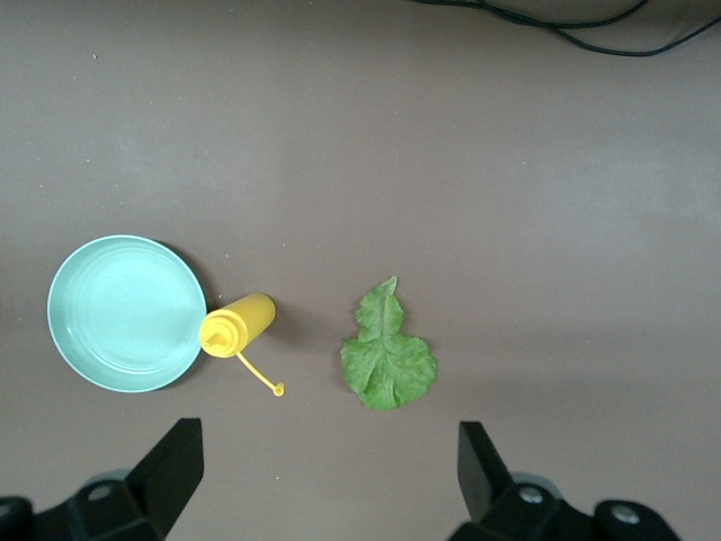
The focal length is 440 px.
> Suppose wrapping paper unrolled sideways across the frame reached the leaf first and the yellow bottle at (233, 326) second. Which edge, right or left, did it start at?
right
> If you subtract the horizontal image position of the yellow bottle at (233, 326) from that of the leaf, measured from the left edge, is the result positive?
yes
